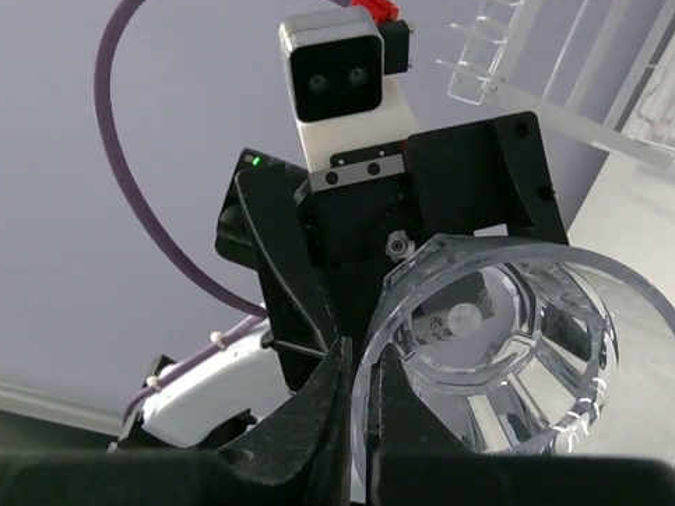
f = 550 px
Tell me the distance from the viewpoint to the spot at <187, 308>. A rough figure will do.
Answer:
81 centimetres
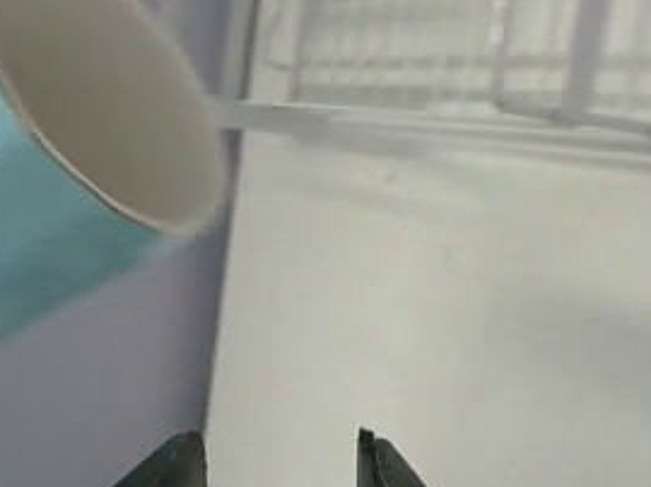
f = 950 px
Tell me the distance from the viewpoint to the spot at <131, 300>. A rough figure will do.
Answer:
83 centimetres
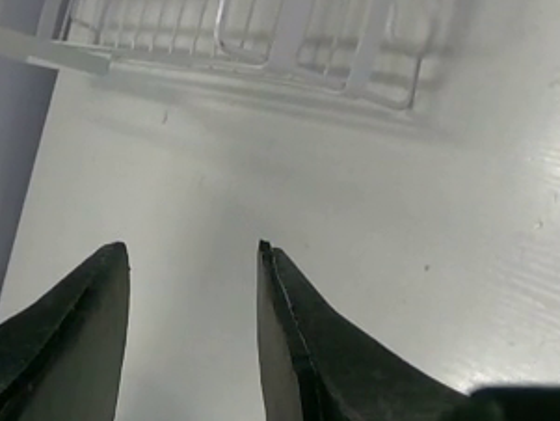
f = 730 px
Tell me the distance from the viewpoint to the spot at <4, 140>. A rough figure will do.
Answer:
77 centimetres
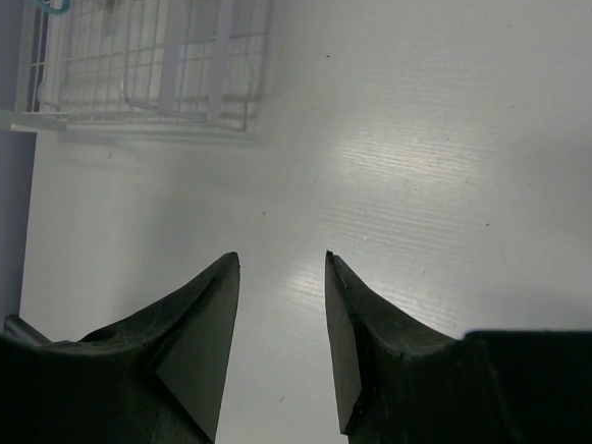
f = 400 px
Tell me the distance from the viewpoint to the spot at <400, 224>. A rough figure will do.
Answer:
32 centimetres
